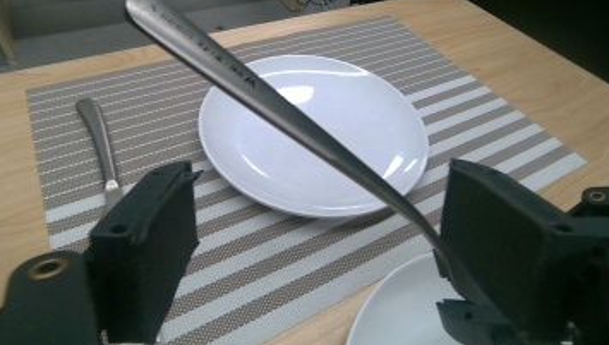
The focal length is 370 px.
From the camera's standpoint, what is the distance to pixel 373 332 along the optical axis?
21.9 centimetres

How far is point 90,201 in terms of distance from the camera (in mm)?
265

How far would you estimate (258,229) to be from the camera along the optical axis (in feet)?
0.892

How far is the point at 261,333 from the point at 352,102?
0.234m

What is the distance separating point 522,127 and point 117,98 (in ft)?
1.320

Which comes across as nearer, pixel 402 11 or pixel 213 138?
pixel 213 138

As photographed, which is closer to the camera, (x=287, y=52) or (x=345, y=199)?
(x=345, y=199)

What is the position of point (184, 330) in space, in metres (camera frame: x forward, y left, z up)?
(0.220, 0.072, -0.094)

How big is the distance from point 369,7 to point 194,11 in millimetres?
1286

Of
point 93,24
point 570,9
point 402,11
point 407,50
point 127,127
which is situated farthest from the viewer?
point 93,24

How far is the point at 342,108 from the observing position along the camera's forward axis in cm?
36.6

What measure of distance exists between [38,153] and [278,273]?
0.216m

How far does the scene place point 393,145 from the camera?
338 mm

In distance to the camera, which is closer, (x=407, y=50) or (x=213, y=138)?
(x=213, y=138)

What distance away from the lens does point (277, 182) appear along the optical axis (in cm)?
29.4

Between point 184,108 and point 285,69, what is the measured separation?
4.33 inches

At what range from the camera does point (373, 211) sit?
277 millimetres

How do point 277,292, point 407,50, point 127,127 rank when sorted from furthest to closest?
point 407,50, point 127,127, point 277,292

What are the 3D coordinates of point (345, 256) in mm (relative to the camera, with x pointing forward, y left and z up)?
(268, -29, -60)

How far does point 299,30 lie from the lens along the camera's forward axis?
1.501ft

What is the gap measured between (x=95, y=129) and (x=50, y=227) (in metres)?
0.091

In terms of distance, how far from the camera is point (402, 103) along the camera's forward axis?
36.4cm

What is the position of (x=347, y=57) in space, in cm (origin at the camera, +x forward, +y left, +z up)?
(43.2, -4.9, 13.4)
